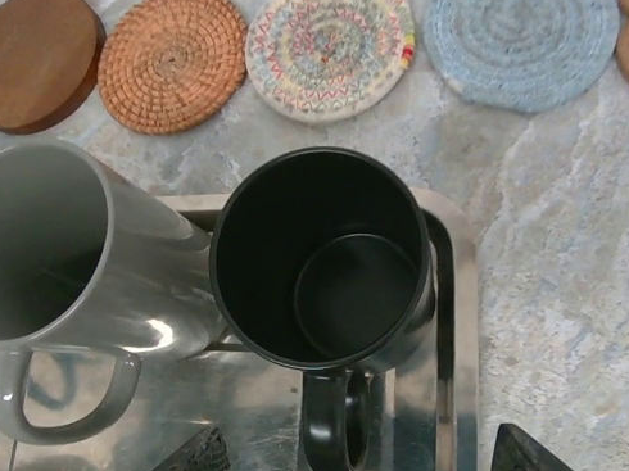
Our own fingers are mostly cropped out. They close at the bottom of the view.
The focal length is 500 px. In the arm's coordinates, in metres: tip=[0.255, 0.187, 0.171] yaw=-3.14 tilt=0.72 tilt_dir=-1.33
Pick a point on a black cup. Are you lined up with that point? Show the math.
Black cup: pixel (318, 263)
Where the gripper would land, going straight down: (425, 415)
Offset right in the picture ≈ -0.053 m
Offset up in the picture ≈ 0.077 m
Picture right, in the arm's axes = (cos(yaw), sin(yaw)) = (cos(-3.14), sin(-3.14)) = (-1.000, -0.002)
Picture up, in the arm's axes = (-sin(yaw), cos(yaw)) = (0.002, -1.000)
Move = offset right * picture right + offset up * picture up = -0.053 * (-1.000, -0.002) + 0.077 * (0.002, -1.000) = (0.053, -0.077) m
Target = tip + move = (0.255, 0.187) + (0.053, -0.077) = (0.308, 0.110) m
Length of the move = sqrt(0.053^2 + (-0.077)^2) = 0.093 m
Lined up (within 0.02 m)? 0.093 >= 0.02, so no
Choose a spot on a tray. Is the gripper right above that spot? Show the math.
Tray: pixel (453, 385)
Where the gripper would land, going straight down: (425, 415)
Offset right in the picture ≈ 0.014 m
Offset up in the picture ≈ 0.014 m
Picture right, in the arm's axes = (cos(yaw), sin(yaw)) = (cos(-3.14), sin(-3.14)) = (-1.000, -0.002)
Picture up, in the arm's axes = (-sin(yaw), cos(yaw)) = (0.002, -1.000)
Move = offset right * picture right + offset up * picture up = 0.014 * (-1.000, -0.002) + 0.014 * (0.002, -1.000) = (-0.014, -0.014) m
Target = tip + move = (0.255, 0.187) + (-0.014, -0.014) = (0.241, 0.173) m
Length of the move = sqrt((-0.014)^2 + (-0.014)^2) = 0.01980 m
Lined up (within 0.02 m)? 0.01980 < 0.02, so yes
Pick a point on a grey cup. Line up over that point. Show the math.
Grey cup: pixel (49, 263)
Where the gripper would land, going straight down: (425, 415)
Offset right in the picture ≈ -0.161 m
Offset up in the picture ≈ 0.066 m
Picture right, in the arm's axes = (cos(yaw), sin(yaw)) = (cos(-3.14), sin(-3.14)) = (-1.000, -0.002)
Picture up, in the arm's axes = (-sin(yaw), cos(yaw)) = (0.002, -1.000)
Move = offset right * picture right + offset up * picture up = -0.161 * (-1.000, -0.002) + 0.066 * (0.002, -1.000) = (0.161, -0.066) m
Target = tip + move = (0.255, 0.187) + (0.161, -0.066) = (0.416, 0.121) m
Length of the move = sqrt(0.161^2 + (-0.066)^2) = 0.174 m
Lined up before the move (within 0.02 m)? 0.174 >= 0.02, so no
